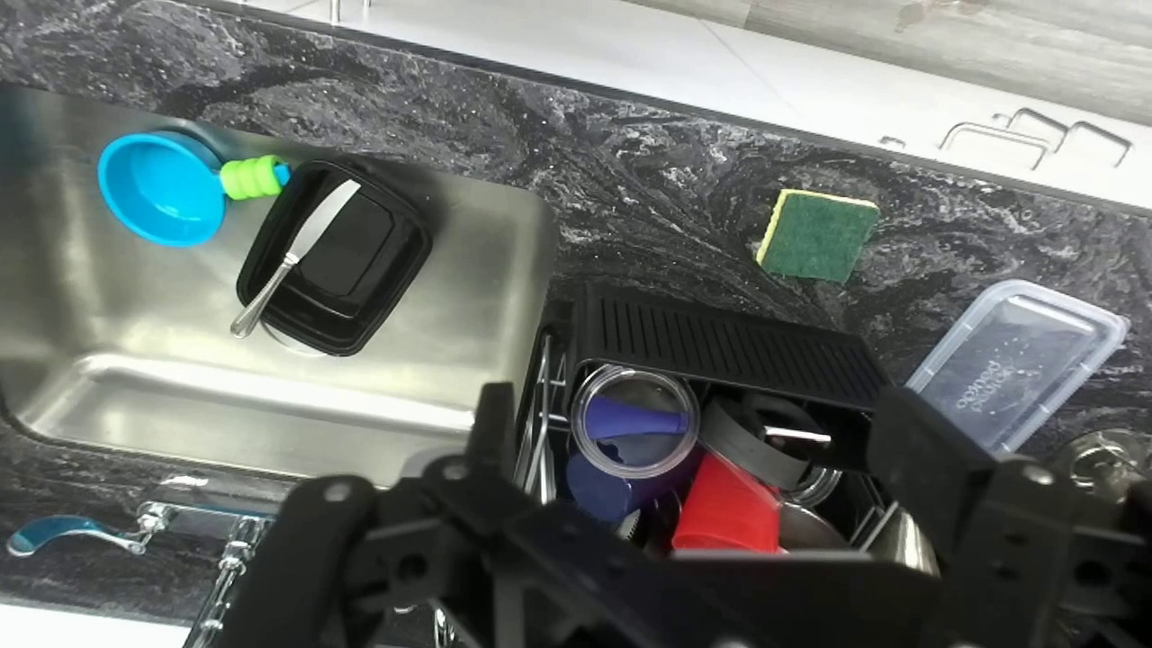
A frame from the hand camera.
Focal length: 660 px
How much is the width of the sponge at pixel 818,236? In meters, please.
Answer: 0.089
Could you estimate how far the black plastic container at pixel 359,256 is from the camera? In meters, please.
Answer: 0.735
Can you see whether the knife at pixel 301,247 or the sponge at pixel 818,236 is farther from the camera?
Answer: knife
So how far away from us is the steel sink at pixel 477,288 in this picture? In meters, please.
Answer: 0.766
